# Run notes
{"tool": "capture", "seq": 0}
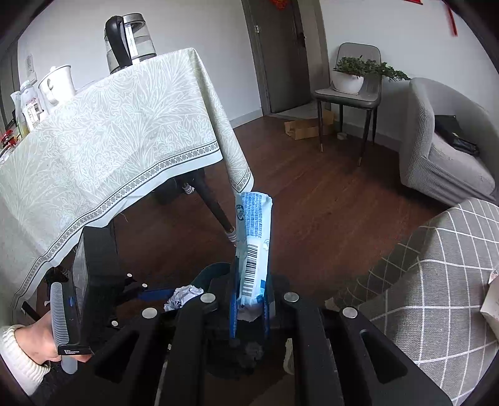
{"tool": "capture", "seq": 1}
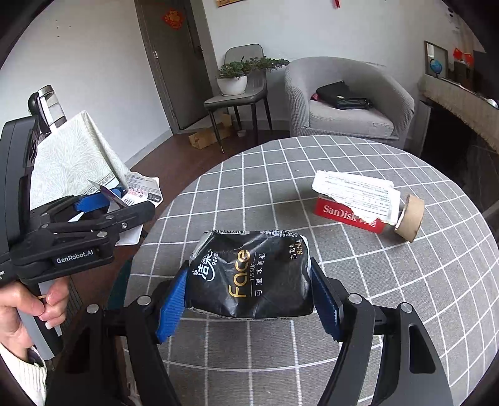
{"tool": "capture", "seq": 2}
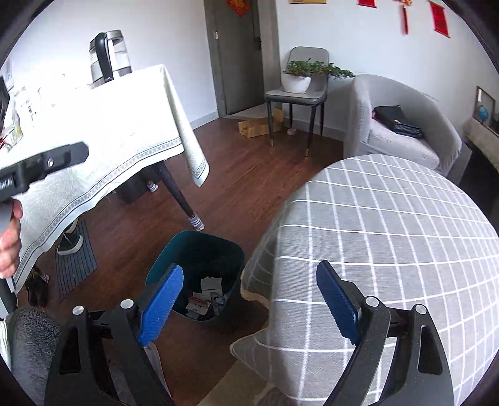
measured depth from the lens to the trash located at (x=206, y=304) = 58 centimetres
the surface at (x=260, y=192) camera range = 106 centimetres
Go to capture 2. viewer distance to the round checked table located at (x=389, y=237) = 17 centimetres
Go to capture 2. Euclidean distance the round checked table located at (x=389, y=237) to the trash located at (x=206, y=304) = 58 centimetres
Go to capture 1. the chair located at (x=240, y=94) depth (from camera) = 121 centimetres
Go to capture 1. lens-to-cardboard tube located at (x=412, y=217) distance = 13 centimetres
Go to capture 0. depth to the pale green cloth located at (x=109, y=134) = 28 centimetres
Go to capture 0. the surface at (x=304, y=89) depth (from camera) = 216 centimetres
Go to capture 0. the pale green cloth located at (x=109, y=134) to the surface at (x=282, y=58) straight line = 232 centimetres
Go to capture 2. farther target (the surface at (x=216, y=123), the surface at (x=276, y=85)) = the surface at (x=276, y=85)
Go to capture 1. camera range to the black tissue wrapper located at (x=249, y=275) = 10 centimetres
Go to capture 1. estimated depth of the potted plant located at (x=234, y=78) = 109 centimetres
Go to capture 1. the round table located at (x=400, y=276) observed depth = 12 centimetres
